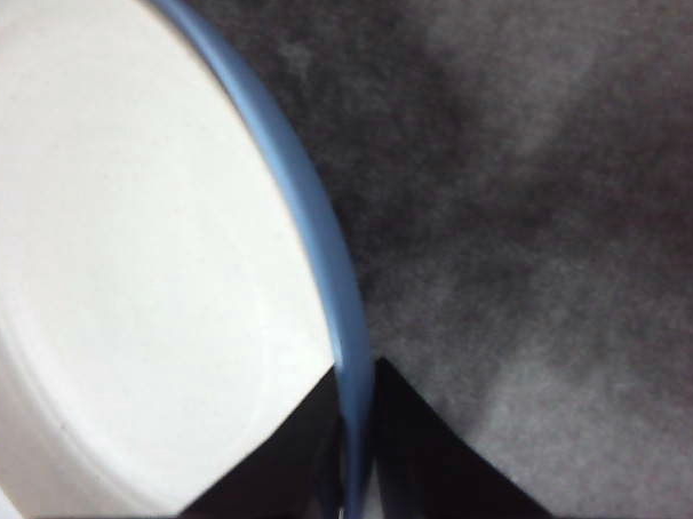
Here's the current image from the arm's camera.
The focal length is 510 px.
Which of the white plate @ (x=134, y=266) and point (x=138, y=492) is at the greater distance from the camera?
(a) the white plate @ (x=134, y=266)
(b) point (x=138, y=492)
b
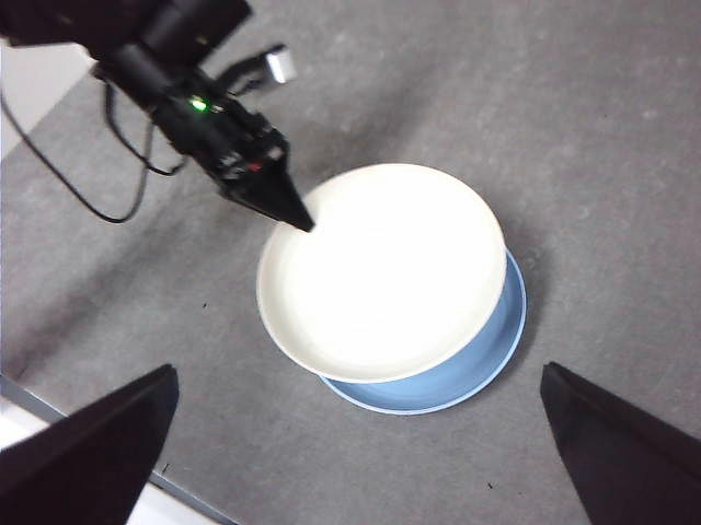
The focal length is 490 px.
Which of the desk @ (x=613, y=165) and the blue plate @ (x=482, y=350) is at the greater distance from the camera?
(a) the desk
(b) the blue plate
a
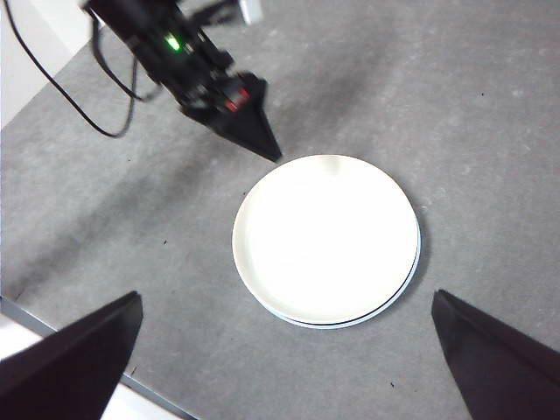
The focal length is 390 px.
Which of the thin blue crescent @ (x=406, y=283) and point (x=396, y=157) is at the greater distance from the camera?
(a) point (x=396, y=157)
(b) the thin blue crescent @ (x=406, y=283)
a
